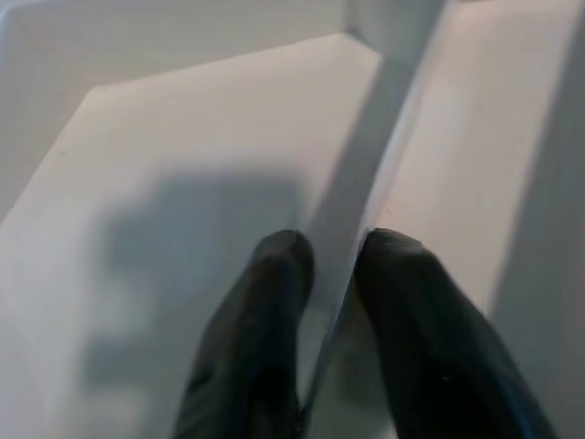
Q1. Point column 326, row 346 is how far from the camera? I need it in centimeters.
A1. 8.5 centimeters.

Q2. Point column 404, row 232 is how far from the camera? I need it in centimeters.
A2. 10.7 centimeters.

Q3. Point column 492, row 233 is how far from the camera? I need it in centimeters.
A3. 9.8 centimeters.

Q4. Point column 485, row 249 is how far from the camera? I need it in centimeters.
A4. 9.7 centimeters.

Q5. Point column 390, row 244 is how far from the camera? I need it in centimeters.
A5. 8.8 centimeters.

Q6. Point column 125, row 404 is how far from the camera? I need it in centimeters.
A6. 10.9 centimeters.

